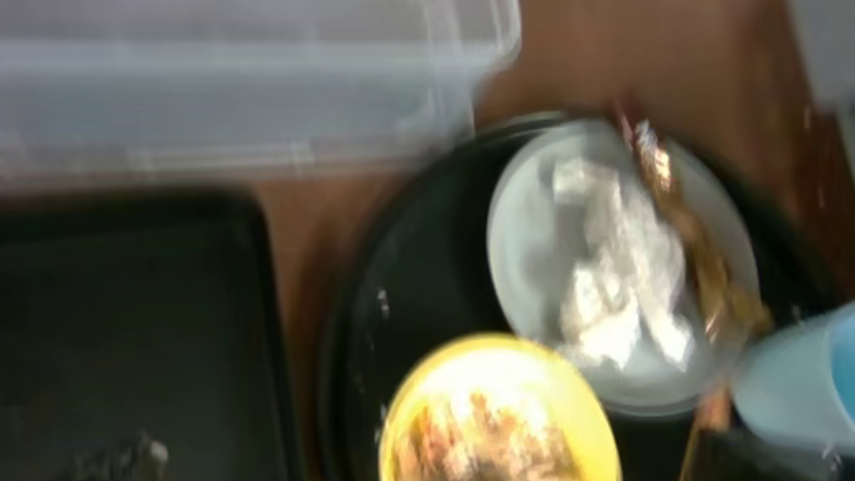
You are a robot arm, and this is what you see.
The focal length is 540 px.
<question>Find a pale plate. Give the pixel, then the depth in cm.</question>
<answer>[527, 242], 35.1 cm</answer>
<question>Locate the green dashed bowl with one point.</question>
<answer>not in view</answer>
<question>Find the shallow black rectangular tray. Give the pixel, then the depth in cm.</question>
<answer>[63, 350], 27.9 cm</answer>
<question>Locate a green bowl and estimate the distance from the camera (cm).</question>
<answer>no green bowl in this image</answer>
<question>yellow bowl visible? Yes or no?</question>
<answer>yes</answer>
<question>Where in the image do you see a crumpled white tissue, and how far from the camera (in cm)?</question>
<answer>[610, 259], 35.7 cm</answer>
